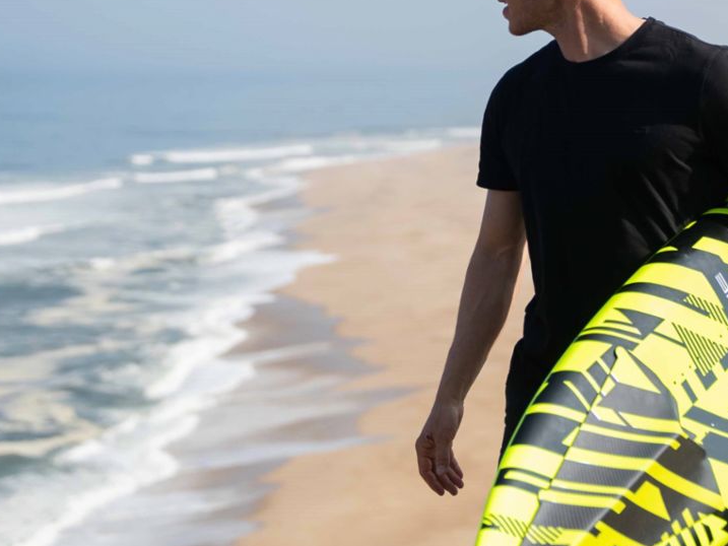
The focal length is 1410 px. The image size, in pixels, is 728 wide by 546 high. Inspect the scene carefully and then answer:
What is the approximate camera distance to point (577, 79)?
2.28 meters

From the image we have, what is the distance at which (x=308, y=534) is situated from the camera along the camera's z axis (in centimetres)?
1315

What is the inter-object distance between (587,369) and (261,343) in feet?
63.2

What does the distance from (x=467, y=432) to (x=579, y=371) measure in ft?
46.3

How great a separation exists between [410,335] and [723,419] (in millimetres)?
19758

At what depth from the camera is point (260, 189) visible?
46.1m

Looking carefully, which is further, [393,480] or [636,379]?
[393,480]

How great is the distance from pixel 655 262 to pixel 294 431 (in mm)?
14519

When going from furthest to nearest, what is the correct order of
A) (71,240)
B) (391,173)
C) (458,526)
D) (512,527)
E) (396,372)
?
(391,173), (71,240), (396,372), (458,526), (512,527)

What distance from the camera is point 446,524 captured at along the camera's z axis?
44.1 ft

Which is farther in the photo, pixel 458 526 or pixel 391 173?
pixel 391 173

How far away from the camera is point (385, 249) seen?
3150 centimetres

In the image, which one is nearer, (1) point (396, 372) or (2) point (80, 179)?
(1) point (396, 372)

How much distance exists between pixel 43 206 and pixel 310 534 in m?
29.7

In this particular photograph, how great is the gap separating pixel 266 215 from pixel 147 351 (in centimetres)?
1801

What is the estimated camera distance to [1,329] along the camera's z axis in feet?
74.5

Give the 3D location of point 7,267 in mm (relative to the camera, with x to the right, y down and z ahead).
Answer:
(-7003, -125, 29293)

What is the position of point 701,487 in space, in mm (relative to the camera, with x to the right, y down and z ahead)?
(577, 370, 2377)

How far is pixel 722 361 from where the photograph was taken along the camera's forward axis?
2.46m

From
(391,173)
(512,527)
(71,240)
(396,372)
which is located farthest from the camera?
(391,173)

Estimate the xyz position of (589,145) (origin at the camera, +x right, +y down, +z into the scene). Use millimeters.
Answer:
(362, -205, 2239)

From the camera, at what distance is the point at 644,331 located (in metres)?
2.43

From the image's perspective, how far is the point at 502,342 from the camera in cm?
2031
